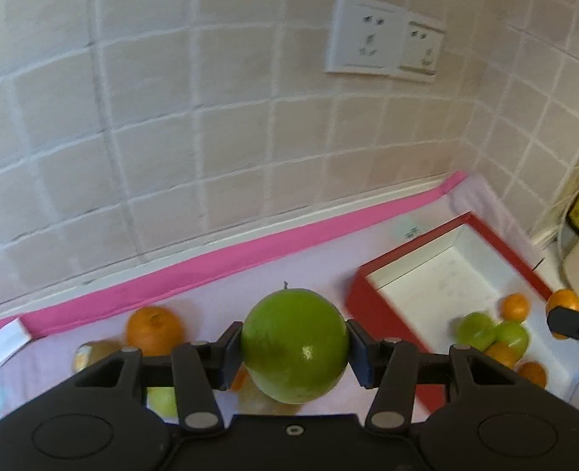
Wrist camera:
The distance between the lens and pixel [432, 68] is 13 in.
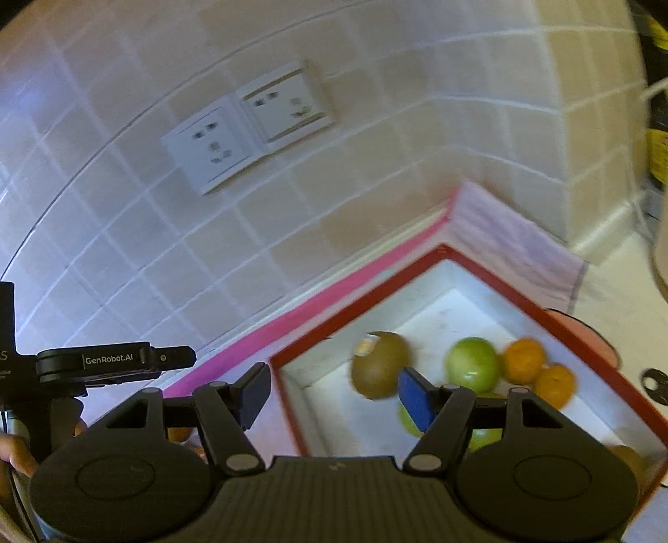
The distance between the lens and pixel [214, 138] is 11 in.
